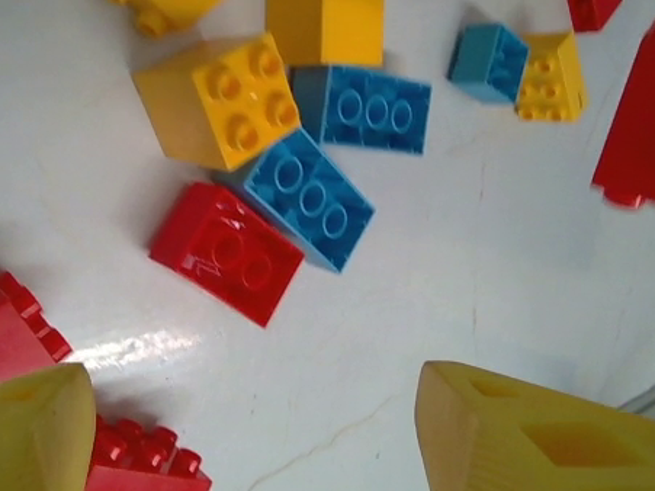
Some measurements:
(1) From this view, does the red lego at column 212, row 238 appear wider than 0.07 meters?
Solution: nope
(2) For the blue lego at column 491, row 57 to end up at the red lego at column 212, row 238, does it shift right or left?
Solution: left
(3) Down or up in the picture: which way must the blue lego at column 491, row 57 go to end up at the red lego at column 212, row 238?
Solution: down
